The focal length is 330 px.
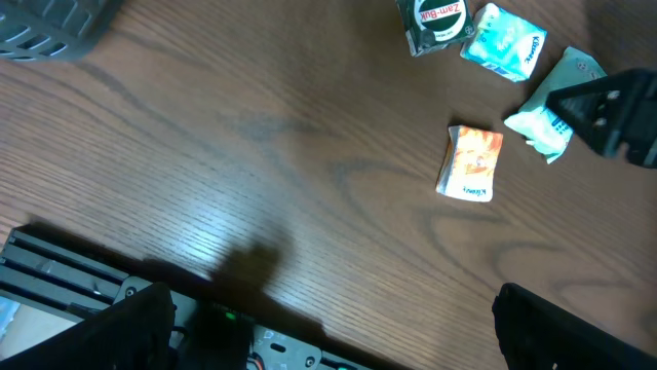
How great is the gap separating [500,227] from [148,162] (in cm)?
38.4

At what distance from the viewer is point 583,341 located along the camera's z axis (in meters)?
0.063

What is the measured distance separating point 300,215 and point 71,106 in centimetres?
23.5

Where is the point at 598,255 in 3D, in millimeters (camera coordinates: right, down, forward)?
(334, 86, 410)

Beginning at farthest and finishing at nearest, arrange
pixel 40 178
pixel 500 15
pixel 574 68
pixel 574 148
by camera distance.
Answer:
1. pixel 574 148
2. pixel 574 68
3. pixel 500 15
4. pixel 40 178

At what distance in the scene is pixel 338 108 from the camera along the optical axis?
343 mm

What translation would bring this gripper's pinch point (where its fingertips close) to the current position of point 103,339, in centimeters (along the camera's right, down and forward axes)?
(-4.6, -0.2, -2.8)

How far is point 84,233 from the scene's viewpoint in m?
0.312

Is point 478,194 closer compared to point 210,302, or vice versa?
point 210,302

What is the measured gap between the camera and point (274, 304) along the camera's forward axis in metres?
0.347

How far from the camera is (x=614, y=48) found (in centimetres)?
39.4

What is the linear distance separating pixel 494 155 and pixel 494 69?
9.8cm

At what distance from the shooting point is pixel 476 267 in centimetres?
38.4

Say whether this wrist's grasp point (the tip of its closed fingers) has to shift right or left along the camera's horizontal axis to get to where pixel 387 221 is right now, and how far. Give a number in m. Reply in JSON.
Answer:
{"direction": "right", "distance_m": 0.062}

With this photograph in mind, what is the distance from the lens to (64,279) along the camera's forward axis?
0.288 m

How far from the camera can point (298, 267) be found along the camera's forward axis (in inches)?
13.73

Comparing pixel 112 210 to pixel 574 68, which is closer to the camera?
pixel 112 210

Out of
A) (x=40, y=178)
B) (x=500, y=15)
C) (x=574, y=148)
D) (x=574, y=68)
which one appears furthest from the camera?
(x=574, y=148)

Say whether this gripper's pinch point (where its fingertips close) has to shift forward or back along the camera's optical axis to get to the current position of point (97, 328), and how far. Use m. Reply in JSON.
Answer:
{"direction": "back", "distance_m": 0.028}

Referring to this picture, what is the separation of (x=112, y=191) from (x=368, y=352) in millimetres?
311

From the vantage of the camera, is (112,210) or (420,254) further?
(420,254)

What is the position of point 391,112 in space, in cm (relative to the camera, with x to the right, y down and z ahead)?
(6.4, -7.8, 35.3)

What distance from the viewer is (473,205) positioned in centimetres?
37.8

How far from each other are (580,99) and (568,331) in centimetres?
29.9

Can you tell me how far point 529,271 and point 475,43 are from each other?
270 millimetres

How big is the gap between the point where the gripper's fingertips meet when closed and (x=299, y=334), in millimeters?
289

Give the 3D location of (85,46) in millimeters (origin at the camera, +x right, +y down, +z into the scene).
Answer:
(-215, -122, 289)
